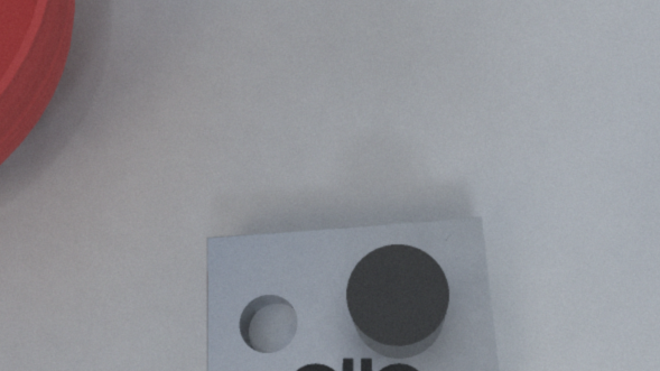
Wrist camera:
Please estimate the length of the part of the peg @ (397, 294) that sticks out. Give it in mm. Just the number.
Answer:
23
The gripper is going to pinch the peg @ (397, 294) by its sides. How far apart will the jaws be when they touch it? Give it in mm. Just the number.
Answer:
22
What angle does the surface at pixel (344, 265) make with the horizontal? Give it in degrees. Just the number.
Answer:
0
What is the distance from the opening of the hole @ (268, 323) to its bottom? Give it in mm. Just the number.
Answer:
12
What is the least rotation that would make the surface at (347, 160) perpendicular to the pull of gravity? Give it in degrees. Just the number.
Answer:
0
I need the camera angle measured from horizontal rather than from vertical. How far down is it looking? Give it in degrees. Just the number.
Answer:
71
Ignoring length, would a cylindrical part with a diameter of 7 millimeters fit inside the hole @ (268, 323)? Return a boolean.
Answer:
true
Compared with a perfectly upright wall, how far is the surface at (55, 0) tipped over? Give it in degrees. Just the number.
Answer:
2
